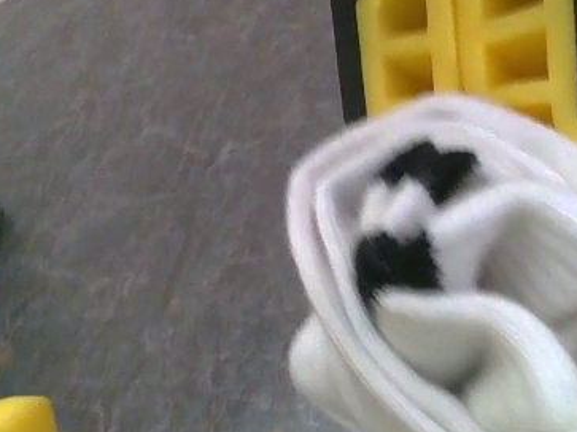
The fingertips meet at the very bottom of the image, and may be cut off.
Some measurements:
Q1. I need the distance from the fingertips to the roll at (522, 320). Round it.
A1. 0.04 metres

